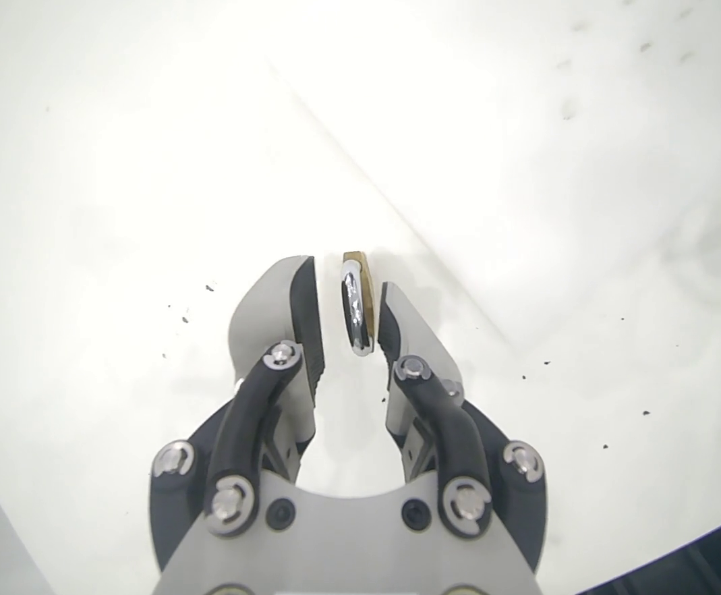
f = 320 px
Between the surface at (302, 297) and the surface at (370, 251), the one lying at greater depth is the surface at (370, 251).
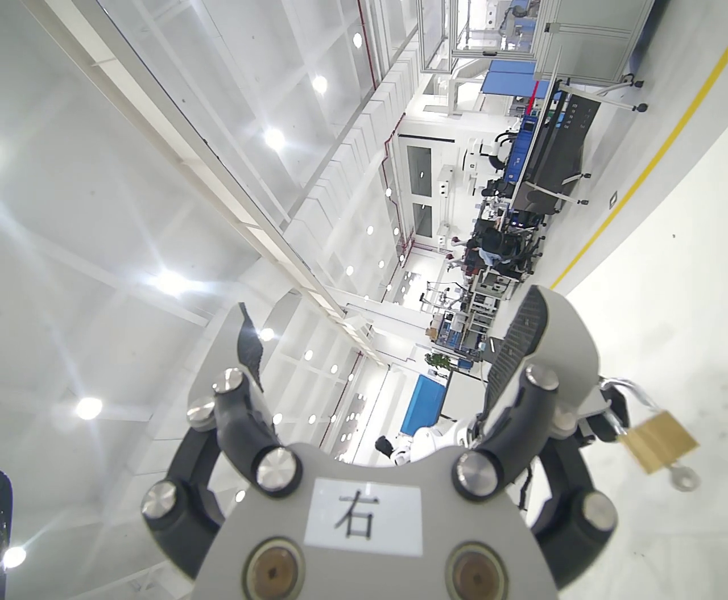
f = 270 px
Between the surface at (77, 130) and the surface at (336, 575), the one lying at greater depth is the surface at (77, 130).
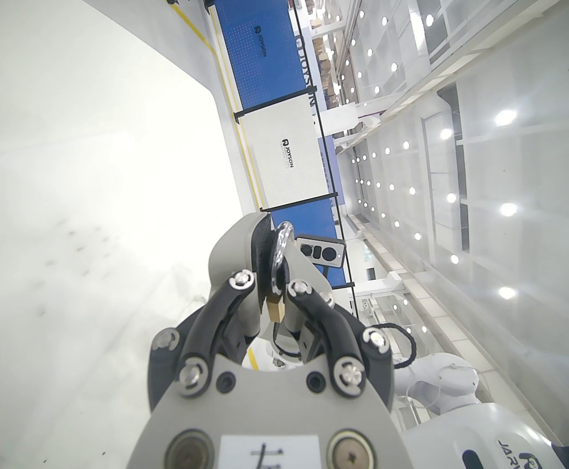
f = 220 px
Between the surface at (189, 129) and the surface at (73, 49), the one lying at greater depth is the surface at (189, 129).
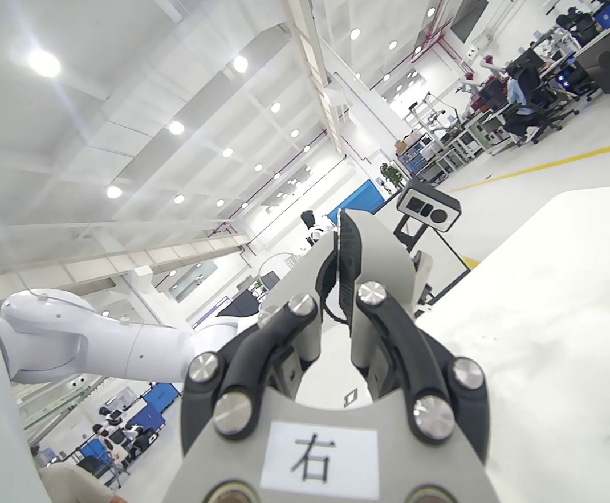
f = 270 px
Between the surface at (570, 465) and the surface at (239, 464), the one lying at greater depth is the surface at (570, 465).
